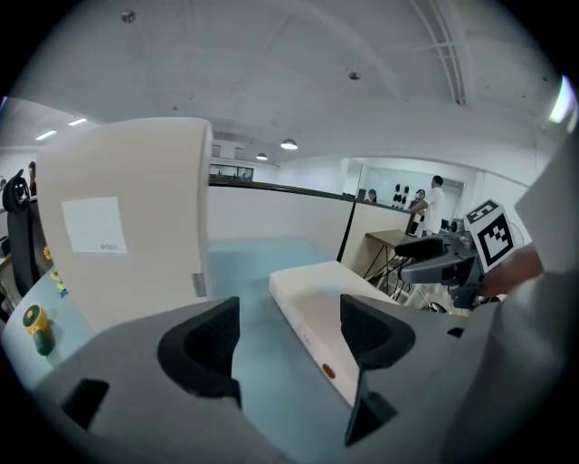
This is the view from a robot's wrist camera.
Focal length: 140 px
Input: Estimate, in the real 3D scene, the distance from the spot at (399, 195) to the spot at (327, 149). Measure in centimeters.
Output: approximately 286.8 centimeters
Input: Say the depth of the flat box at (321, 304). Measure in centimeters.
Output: approximately 25.8 centimeters
